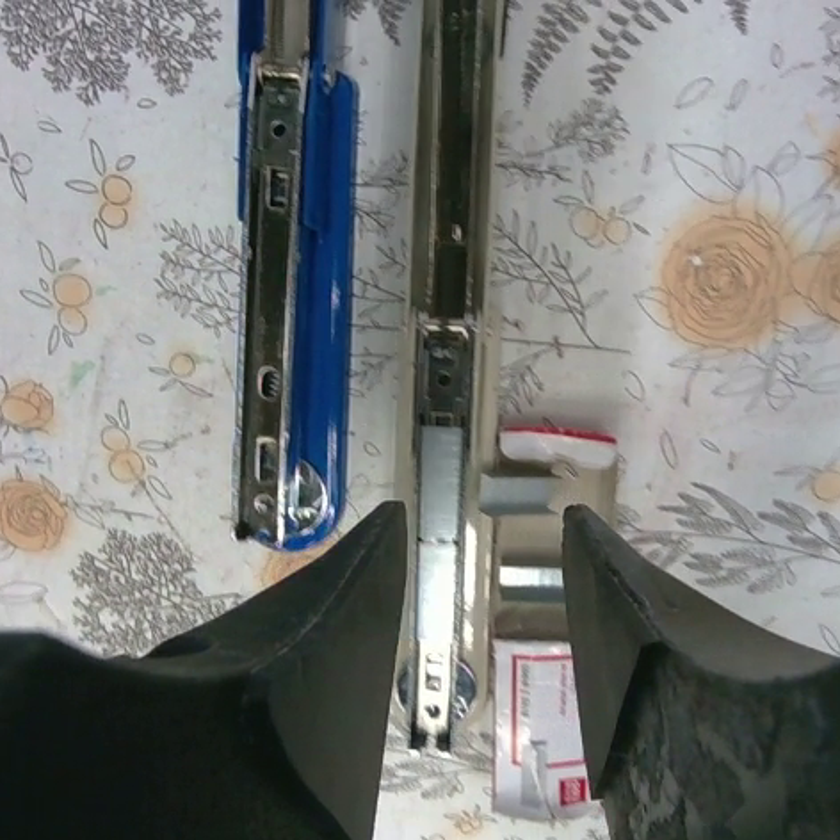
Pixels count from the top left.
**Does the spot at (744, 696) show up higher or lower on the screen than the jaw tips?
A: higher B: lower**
B

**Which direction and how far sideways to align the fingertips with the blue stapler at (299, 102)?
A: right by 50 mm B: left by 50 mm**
B

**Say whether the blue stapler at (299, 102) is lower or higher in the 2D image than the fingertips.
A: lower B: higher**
B

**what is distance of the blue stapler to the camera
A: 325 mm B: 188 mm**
B

